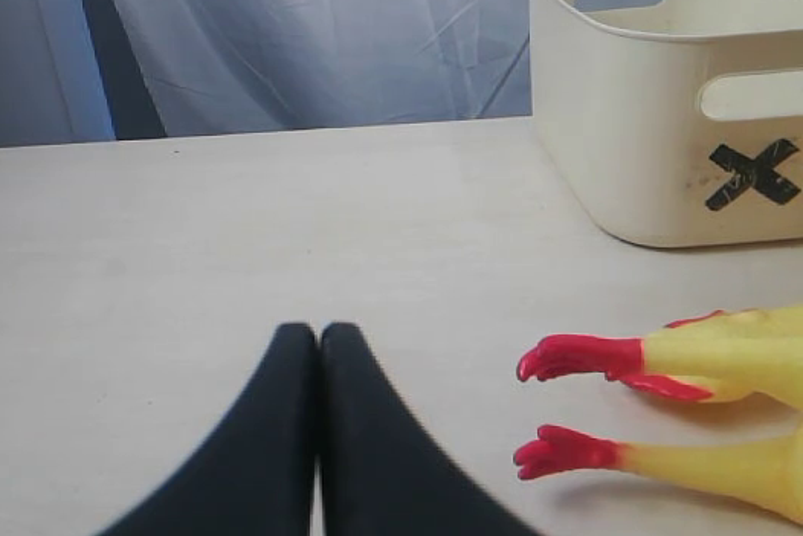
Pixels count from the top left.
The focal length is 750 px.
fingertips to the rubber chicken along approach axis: 20 centimeters
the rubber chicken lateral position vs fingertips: Right 19 centimeters
